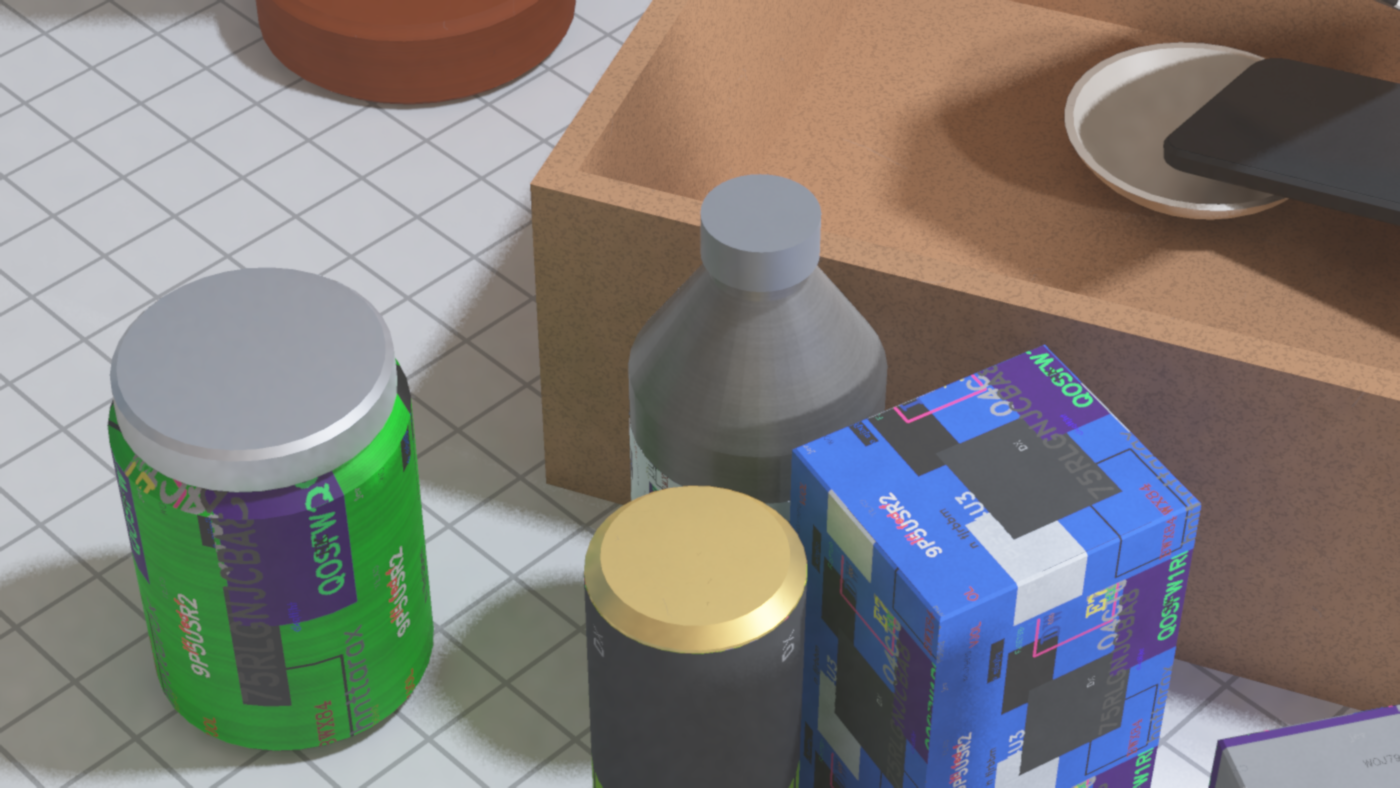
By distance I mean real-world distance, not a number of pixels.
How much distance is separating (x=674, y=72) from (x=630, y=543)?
0.229 m

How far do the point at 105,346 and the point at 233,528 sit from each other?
211 mm

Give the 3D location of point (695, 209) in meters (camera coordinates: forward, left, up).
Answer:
(0.779, 0.001, 0.051)

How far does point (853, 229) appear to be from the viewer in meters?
0.952

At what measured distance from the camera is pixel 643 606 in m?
0.654

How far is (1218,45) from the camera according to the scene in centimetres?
102.6

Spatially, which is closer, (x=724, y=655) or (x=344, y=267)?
(x=724, y=655)

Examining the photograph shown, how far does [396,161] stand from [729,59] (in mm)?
141

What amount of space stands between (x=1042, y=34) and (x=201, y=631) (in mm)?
426

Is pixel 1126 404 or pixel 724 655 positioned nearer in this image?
pixel 724 655

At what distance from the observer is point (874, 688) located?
27.64 inches

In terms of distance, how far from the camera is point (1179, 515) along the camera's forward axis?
0.679 metres

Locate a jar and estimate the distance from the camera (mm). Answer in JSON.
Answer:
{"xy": [273, 506], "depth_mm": 722}

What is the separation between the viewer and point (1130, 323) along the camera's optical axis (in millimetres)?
745

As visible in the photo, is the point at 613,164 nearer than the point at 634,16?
Yes

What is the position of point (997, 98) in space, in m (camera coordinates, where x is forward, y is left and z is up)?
(1.004, -0.106, 0.105)

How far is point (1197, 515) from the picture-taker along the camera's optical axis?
683 millimetres

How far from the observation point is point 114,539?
85.3 centimetres
